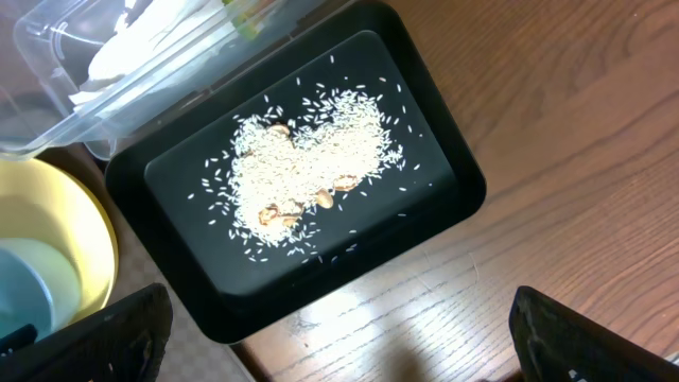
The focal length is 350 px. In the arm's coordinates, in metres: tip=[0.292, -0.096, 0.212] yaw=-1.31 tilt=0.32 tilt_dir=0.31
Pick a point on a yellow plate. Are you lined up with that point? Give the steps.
Yellow plate: at (53, 213)
Spot straight below the gripper: (341, 201)
Gap right in the image: about -0.269 m
Gap up in the image: about -0.015 m
Image right, in the arm's axes = (cos(yaw), sin(yaw)) = (cos(-1.31), sin(-1.31)) = (0.258, -0.966)
Image up, in the arm's axes = (-sin(yaw), cos(yaw)) = (0.966, 0.258)
Move = gap right * image right + gap up * image up = -0.269 * (0.258, -0.966) + (-0.015) * (0.966, 0.258) = (-0.084, 0.256) m
New position = tip + move = (0.292, -0.096) + (-0.084, 0.256) = (0.208, 0.160) m
Distance to move = sqrt((-0.084)^2 + 0.256^2) = 0.269 m
Lined up (within 0.02 m)? 0.269 >= 0.02, so no
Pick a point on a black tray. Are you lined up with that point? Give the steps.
Black tray: at (239, 292)
Spot straight below the gripper: (341, 201)
Gap right in the image: about -0.097 m
Gap up in the image: about -0.090 m
Image right, in the arm's axes = (cos(yaw), sin(yaw)) = (cos(-1.31), sin(-1.31)) = (0.258, -0.966)
Image up, in the arm's axes = (-sin(yaw), cos(yaw)) = (0.966, 0.258)
Move = gap right * image right + gap up * image up = -0.097 * (0.258, -0.966) + (-0.090) * (0.966, 0.258) = (-0.112, 0.070) m
New position = tip + move = (0.292, -0.096) + (-0.112, 0.070) = (0.180, -0.026) m
Distance to move = sqrt((-0.112)^2 + 0.070^2) = 0.132 m
Lined up (within 0.02 m)? 0.132 >= 0.02, so no
